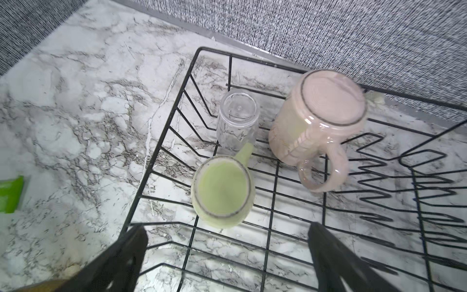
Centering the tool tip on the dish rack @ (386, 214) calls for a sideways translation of 10.7 inches to the right.
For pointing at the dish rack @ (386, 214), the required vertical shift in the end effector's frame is down.
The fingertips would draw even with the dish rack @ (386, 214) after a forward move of 5.0 inches.
